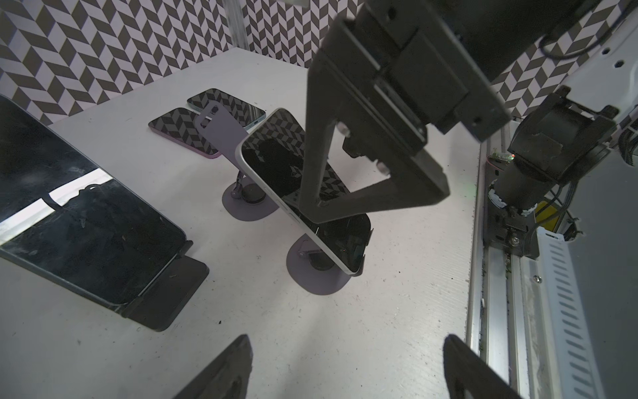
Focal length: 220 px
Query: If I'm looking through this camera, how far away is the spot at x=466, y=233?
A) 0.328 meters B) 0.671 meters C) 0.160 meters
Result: A)
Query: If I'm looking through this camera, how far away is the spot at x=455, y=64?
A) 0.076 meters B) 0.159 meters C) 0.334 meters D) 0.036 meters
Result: A)
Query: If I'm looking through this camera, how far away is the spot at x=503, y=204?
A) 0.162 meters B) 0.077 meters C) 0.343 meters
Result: C)
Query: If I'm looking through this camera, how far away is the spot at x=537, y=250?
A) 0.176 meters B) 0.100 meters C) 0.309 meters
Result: C)
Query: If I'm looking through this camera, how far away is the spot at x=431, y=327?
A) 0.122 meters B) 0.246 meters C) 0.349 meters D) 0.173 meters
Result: B)
